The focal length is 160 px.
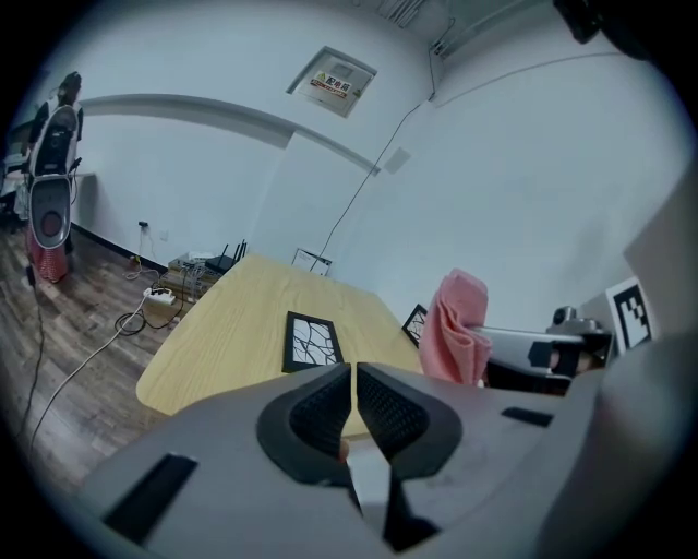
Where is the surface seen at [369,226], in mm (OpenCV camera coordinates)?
(126, -362, 1089)

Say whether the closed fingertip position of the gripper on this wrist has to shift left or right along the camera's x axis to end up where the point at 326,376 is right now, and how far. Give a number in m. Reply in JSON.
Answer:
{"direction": "left", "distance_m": 0.022}

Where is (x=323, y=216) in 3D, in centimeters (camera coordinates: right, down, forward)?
(-19.7, -45.3, 113.5)

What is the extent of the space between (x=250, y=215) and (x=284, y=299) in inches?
39.54

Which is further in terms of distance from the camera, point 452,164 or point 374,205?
point 374,205

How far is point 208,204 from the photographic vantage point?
94.1 centimetres

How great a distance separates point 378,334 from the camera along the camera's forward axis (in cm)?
46.8

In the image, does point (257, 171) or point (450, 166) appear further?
point (257, 171)

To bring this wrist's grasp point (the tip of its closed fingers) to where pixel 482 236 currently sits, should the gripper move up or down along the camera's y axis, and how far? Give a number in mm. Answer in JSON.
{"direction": "up", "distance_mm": 188}

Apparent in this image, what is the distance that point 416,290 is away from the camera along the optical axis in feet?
1.980

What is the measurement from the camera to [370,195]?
3.750 ft

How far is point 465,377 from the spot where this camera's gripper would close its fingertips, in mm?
85

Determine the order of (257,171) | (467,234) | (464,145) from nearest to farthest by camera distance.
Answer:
(467,234)
(464,145)
(257,171)

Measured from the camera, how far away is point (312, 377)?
0.275 feet

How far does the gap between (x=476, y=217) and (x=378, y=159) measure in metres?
0.877

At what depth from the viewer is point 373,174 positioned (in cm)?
108.6

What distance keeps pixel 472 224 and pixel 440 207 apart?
0.186 meters

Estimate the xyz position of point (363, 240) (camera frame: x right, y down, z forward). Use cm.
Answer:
(8.9, -26.4, 109.8)

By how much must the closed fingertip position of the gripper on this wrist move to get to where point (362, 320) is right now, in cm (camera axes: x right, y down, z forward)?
(2.9, 7.5, 39.5)

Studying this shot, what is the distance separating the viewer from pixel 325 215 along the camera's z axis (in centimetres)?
113.4

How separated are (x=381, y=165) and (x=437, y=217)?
28.27 inches

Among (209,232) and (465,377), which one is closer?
(465,377)

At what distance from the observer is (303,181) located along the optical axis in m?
1.010

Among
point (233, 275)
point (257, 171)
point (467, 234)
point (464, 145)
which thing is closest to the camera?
point (233, 275)

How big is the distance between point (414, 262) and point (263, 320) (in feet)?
1.908

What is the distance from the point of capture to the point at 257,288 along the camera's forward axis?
0.398 meters

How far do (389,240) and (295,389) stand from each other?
852 mm
